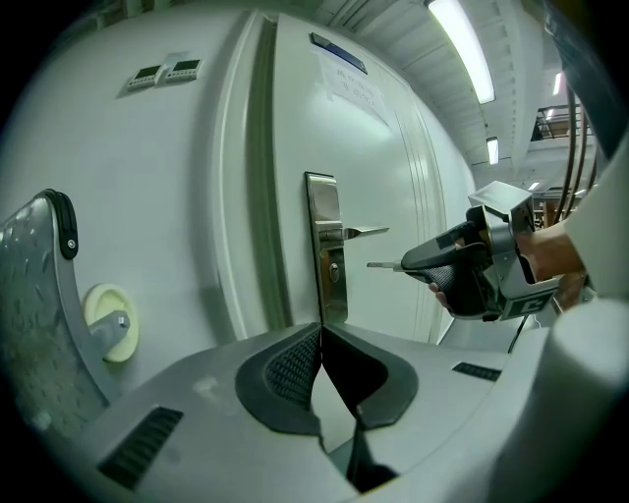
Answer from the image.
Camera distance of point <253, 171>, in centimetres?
23.7 cm

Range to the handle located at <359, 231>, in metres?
0.259 m

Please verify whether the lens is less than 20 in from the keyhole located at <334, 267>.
yes

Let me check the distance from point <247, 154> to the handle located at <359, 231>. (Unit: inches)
9.8 in

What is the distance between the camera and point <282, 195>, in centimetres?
24.8 cm

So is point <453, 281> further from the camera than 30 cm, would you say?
no

